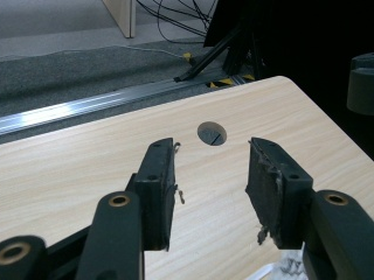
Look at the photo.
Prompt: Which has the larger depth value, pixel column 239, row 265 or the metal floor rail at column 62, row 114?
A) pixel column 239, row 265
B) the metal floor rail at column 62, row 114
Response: B) the metal floor rail at column 62, row 114

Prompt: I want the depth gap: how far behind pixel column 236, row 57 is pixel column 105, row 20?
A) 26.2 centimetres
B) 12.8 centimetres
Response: A) 26.2 centimetres

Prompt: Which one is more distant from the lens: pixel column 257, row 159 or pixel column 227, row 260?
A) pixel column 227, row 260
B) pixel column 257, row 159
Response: A) pixel column 227, row 260

